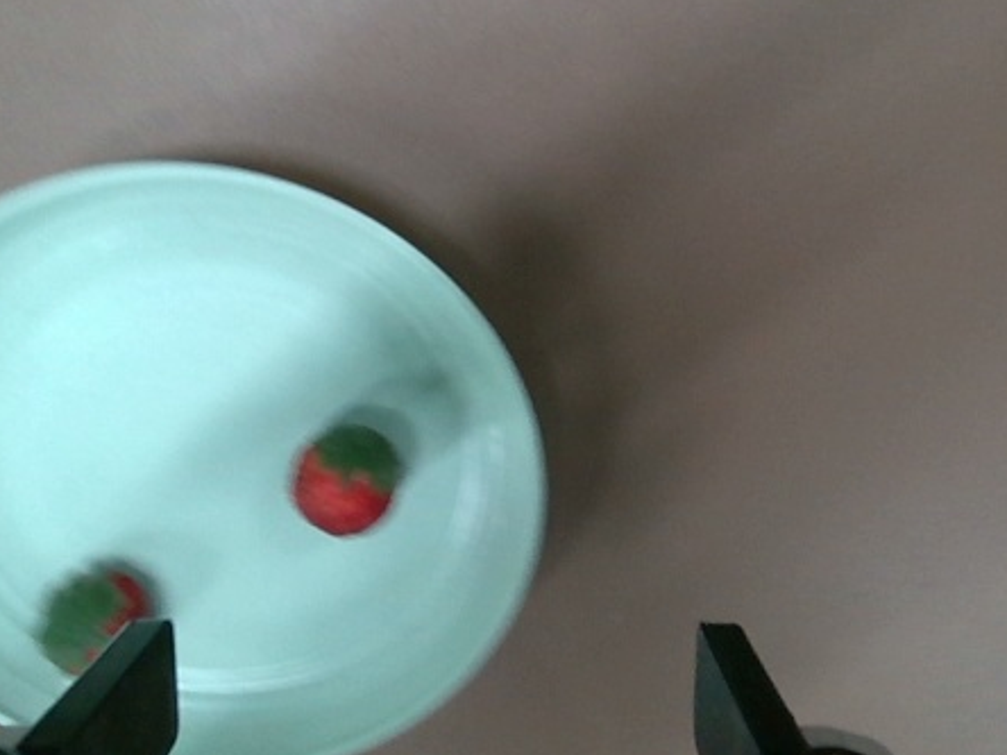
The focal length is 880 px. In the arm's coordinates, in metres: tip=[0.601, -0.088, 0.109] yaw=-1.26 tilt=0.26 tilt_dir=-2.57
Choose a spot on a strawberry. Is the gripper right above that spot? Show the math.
Strawberry: at (348, 470)
Going straight down, the gripper lands at: (435, 396)
Gap right in the picture ≈ -0.025 m
Gap up in the picture ≈ -0.012 m
Picture right, in the arm's axes = (cos(yaw), sin(yaw)) = (cos(-1.26), sin(-1.26)) = (0.306, -0.952)
Picture up, in the arm's axes = (-sin(yaw), cos(yaw)) = (0.952, 0.306)
Move = gap right × picture right + gap up × picture up = -0.025 × (0.306, -0.952) + (-0.012) × (0.952, 0.306) = (-0.019, 0.020) m
Target = tip + move = (0.601, -0.088) + (-0.019, 0.020) = (0.582, -0.068) m
Length of the move = √((-0.019)² + 0.020²) = 0.028 m
Lined up (within 0.02 m)? 0.028 ≥ 0.02, so no
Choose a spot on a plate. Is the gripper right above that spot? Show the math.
Plate: at (91, 377)
Going straight down, the gripper lands at: (435, 396)
Gap right in the picture ≈ -0.101 m
Gap up in the picture ≈ 0.010 m
Picture right, in the arm's axes = (cos(yaw), sin(yaw)) = (cos(-1.26), sin(-1.26)) = (0.306, -0.952)
Picture up, in the arm's axes = (-sin(yaw), cos(yaw)) = (0.952, 0.306)
Move = gap right × picture right + gap up × picture up = -0.101 × (0.306, -0.952) + 0.010 × (0.952, 0.306) = (-0.021, 0.099) m
Target = tip + move = (0.601, -0.088) + (-0.021, 0.099) = (0.580, 0.011) m
Length of the move = √((-0.021)² + 0.099²) = 0.101 m
Lined up (within 0.02 m)? 0.101 ≥ 0.02, so no
